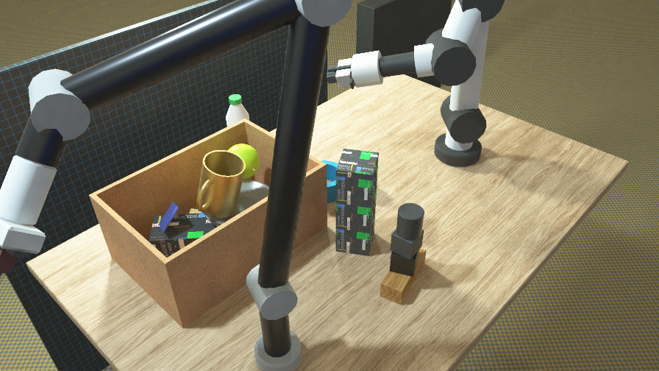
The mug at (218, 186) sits 41.4 inches from the camera.
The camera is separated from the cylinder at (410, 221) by 38.1 inches.
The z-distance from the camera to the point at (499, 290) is 42.2 inches.
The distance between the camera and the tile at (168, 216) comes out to 43.2 inches.
